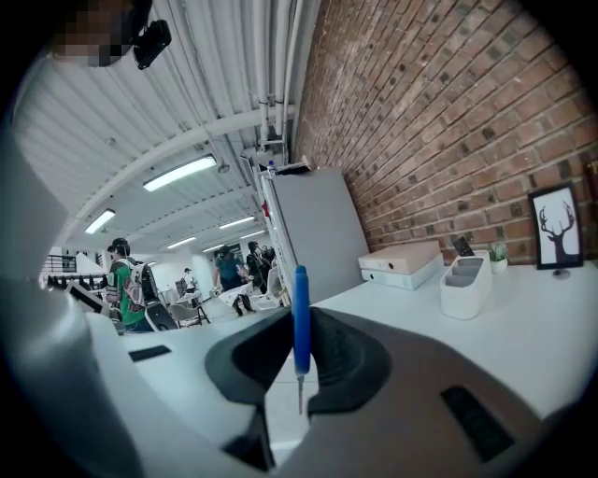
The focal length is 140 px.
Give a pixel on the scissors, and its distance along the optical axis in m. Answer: Not in this picture
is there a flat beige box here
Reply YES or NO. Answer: YES
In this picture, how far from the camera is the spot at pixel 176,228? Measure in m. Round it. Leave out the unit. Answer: 3.2
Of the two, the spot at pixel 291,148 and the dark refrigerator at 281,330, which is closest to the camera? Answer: Can't see any dark refrigerator
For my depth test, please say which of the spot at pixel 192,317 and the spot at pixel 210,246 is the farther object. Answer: spot at pixel 210,246
